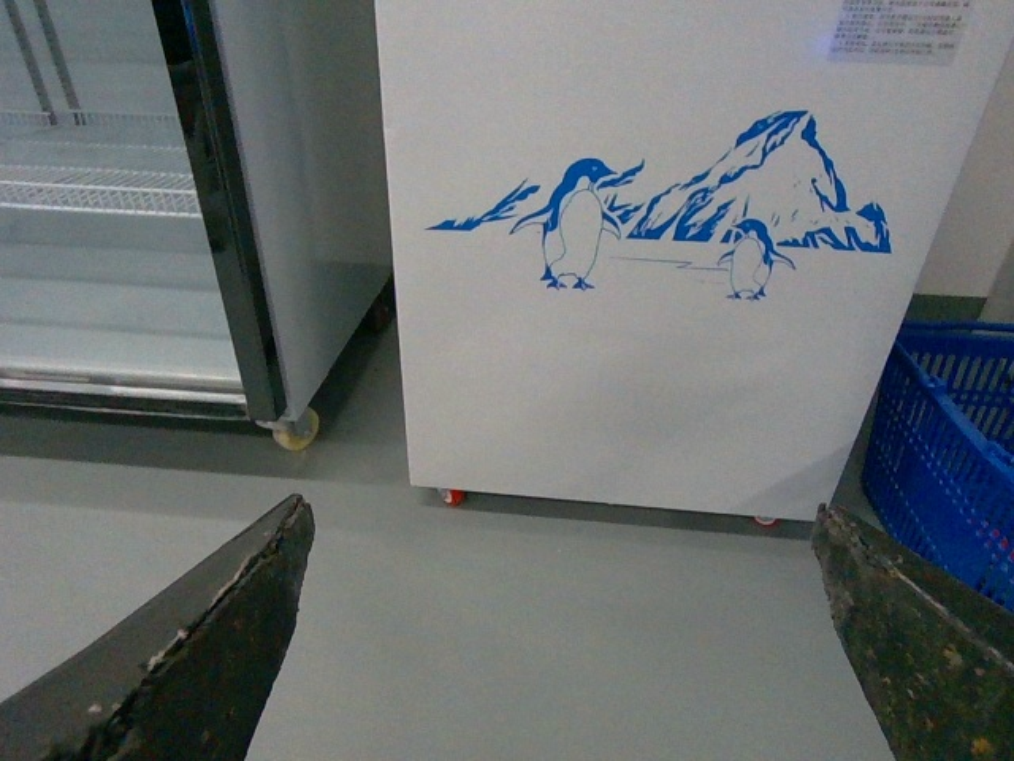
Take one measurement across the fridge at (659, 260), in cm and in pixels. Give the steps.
True size ≈ 49.4 cm
Endpoints: (395, 260), (922, 260)
Size in the image = 922 − 395 = 527 px
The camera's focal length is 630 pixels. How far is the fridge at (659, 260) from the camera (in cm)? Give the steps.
Distance from the camera = focal length × true size ÷ size in the image = 630 × 49.4 ÷ 527 = 59.1 cm
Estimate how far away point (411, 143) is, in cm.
58.2
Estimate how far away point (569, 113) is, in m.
0.548
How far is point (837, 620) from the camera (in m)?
0.094
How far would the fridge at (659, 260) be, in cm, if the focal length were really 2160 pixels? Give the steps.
Distance from the camera = focal length × true size ÷ size in the image = 2160 × 49.4 ÷ 527 = 202.5 cm
